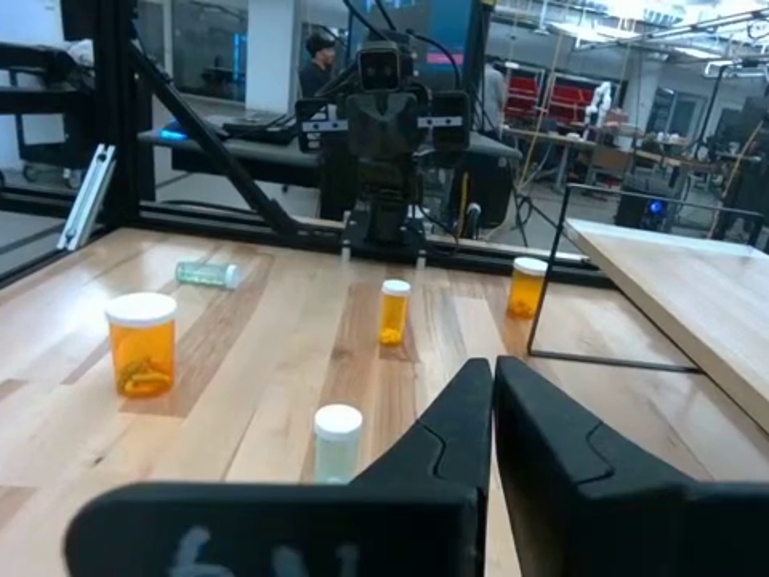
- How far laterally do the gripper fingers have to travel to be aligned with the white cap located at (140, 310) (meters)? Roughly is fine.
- Estimate: 0.22 meters to the left.
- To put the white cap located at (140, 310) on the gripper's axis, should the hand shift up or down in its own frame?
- It's down.
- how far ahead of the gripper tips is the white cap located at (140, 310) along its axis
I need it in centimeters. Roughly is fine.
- About 24 centimeters, forward only.
